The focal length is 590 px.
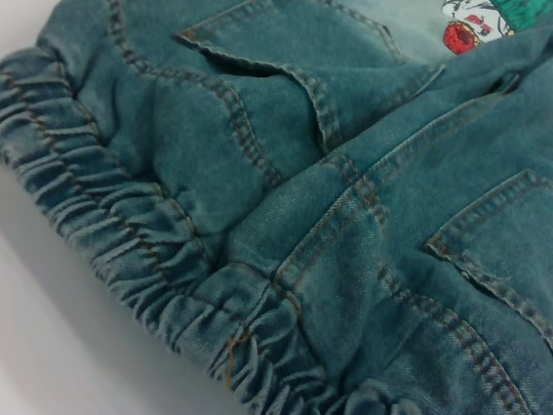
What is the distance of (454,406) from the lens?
8.74 inches

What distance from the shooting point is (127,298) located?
0.212 metres

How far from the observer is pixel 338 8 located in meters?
0.374

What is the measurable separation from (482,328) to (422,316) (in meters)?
0.024

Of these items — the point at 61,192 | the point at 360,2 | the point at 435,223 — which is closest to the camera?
the point at 61,192

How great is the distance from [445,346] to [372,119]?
127mm

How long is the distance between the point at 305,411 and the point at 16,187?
0.468 feet

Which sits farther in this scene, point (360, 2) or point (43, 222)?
point (360, 2)

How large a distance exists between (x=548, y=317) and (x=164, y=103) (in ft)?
0.639

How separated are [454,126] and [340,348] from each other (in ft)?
0.505

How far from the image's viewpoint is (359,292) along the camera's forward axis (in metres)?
0.239

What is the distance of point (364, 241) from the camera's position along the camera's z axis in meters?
0.253

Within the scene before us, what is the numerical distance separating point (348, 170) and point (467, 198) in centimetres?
7.4

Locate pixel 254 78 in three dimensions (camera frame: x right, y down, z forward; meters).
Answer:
(-0.011, -0.061, 0.281)

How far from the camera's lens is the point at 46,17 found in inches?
11.80

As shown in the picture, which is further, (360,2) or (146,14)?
(360,2)

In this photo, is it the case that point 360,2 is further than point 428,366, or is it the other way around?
point 360,2

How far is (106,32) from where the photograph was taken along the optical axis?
27.6cm

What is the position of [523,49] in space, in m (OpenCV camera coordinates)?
(0.164, -0.105, 0.401)

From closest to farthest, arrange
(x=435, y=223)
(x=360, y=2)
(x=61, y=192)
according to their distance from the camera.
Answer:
(x=61, y=192)
(x=435, y=223)
(x=360, y=2)

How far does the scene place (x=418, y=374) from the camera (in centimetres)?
22.8

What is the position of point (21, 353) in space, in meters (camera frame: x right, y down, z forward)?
(-0.087, 0.050, 0.203)

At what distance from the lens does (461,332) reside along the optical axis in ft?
0.781
